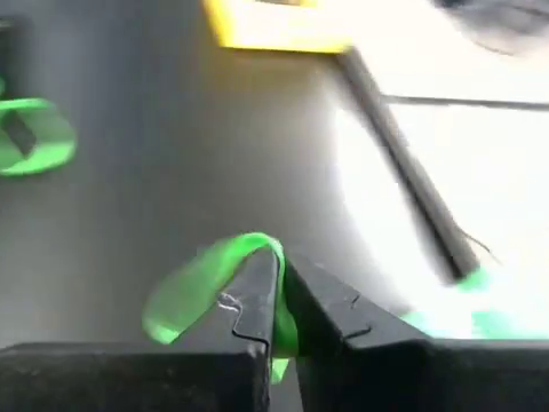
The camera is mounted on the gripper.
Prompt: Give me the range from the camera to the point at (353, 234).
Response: It's about 11.9 in away.

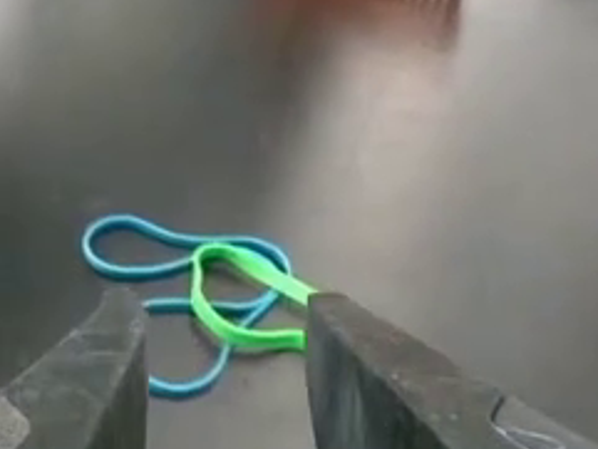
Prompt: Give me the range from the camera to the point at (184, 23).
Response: It's about 15.6 in away.

